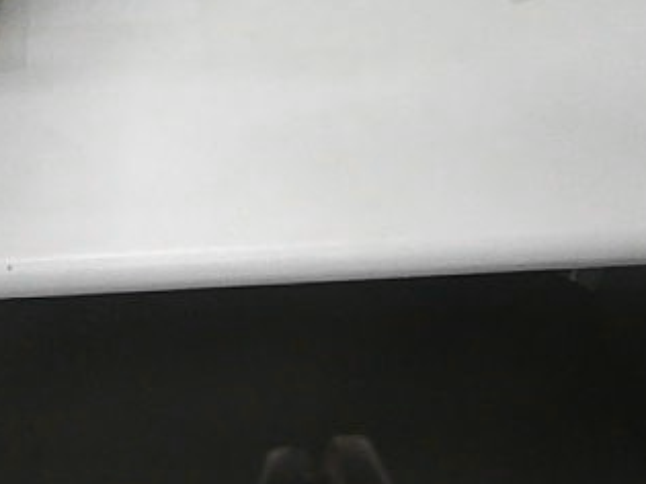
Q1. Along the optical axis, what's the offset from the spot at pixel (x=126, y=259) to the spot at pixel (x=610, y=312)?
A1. about 797 mm

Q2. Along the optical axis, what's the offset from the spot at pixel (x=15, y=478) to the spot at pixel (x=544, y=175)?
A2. about -728 mm

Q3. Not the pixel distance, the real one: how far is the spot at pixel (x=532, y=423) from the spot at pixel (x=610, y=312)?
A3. about 168 mm

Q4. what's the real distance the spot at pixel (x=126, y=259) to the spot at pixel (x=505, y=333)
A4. about 848 mm

